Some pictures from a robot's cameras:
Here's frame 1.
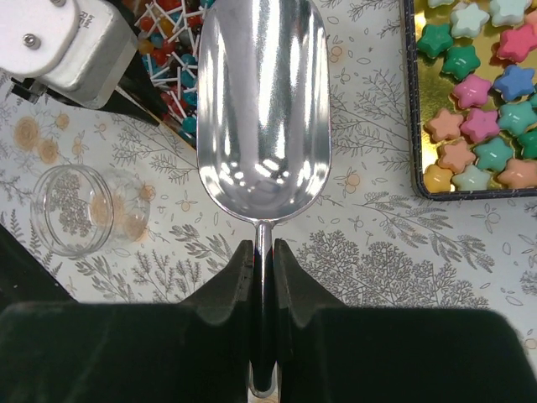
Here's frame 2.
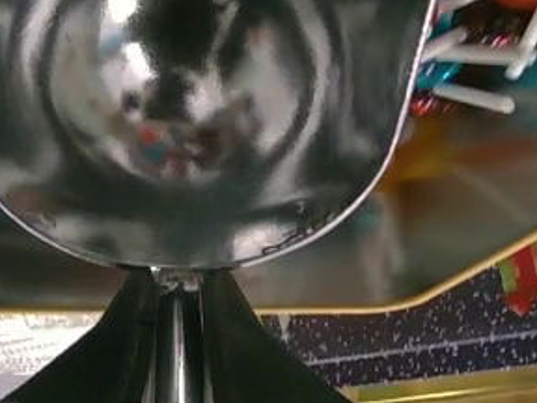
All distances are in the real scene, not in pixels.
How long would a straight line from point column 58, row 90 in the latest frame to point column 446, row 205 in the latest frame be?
approximately 108mm
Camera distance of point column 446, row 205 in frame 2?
approximately 177mm
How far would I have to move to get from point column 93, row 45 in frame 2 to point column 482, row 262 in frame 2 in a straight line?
approximately 103mm
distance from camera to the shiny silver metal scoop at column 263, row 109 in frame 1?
approximately 129mm
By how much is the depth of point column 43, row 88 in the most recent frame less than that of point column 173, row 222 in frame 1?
230mm
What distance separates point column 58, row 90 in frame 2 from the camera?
approximately 97mm
